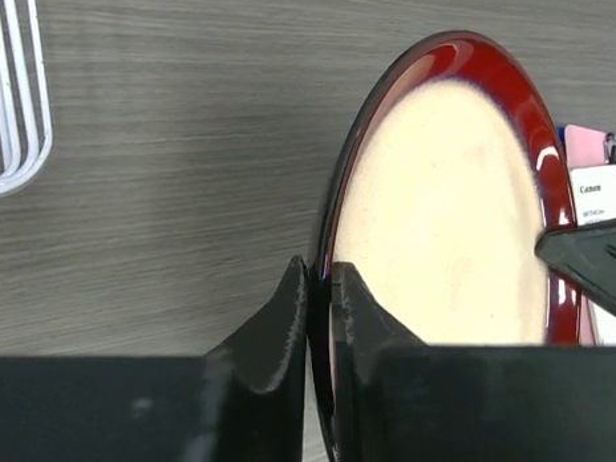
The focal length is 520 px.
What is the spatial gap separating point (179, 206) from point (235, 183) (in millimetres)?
36

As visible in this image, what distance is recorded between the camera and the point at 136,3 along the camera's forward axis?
0.293m

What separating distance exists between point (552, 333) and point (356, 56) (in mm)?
218

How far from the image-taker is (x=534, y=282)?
0.262 metres

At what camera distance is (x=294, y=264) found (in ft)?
0.452

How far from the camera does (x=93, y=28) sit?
0.282 metres

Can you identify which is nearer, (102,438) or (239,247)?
(102,438)

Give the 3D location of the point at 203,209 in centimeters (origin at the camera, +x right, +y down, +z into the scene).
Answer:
(-6.0, -1.3, 30.3)

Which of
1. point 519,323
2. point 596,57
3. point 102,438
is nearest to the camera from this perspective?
point 102,438

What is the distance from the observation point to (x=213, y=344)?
0.301 metres

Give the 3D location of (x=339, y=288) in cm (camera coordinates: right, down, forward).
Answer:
(0.7, 1.3, 11.7)

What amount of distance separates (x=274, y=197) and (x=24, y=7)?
0.542 ft

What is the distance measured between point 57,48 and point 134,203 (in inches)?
3.52

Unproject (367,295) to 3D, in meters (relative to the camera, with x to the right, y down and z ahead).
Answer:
(0.013, 0.014, 0.113)

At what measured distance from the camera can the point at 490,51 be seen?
207 millimetres

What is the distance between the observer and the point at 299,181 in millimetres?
331

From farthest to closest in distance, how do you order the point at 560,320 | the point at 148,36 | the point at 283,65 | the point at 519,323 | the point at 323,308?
the point at 283,65
the point at 148,36
the point at 560,320
the point at 519,323
the point at 323,308

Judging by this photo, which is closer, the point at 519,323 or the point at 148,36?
the point at 519,323

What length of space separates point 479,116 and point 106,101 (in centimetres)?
19.4

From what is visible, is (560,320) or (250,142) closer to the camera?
(560,320)

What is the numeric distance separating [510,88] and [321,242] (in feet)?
0.469

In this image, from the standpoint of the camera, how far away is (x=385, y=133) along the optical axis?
0.590 feet

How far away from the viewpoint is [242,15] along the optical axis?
32.1 cm
